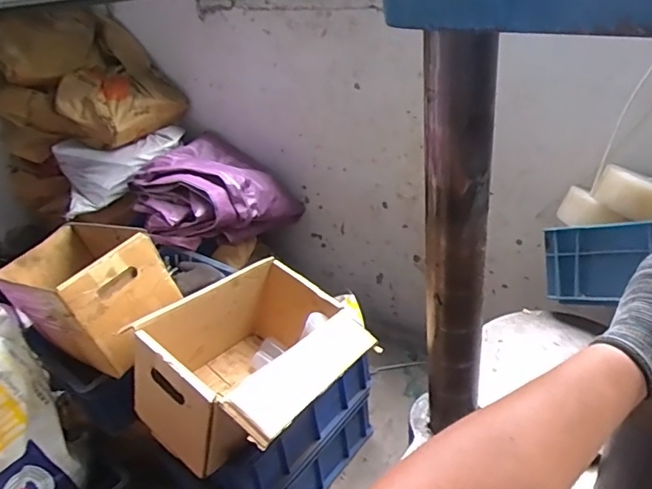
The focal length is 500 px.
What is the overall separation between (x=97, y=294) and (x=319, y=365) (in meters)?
0.41

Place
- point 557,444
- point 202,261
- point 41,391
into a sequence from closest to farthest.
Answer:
point 557,444
point 41,391
point 202,261

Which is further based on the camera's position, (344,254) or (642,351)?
(344,254)

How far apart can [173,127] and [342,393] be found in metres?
0.98

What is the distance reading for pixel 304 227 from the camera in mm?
1520

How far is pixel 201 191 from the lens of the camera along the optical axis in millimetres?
1244

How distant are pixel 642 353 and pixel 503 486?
0.495 ft

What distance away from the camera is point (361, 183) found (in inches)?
52.30

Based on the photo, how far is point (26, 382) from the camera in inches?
36.60

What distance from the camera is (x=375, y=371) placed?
135.7 cm

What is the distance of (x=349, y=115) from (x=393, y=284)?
1.609 ft

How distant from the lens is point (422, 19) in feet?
1.26

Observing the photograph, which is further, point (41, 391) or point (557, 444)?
point (41, 391)

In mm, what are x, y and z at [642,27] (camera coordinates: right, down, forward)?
(178, -122, 277)

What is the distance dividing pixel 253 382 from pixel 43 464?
1.524 feet

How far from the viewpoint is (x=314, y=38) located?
1.21m

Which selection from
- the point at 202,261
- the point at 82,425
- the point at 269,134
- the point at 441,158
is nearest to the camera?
the point at 441,158

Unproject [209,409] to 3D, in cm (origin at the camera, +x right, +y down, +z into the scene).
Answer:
(-17.1, 24.3, 75.0)

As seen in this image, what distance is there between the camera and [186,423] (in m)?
0.77

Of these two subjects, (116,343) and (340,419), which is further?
(340,419)

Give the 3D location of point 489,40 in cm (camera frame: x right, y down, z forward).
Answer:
(13.7, -17.1, 41.7)

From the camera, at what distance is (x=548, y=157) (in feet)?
3.35

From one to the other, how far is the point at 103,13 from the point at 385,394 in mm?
1316
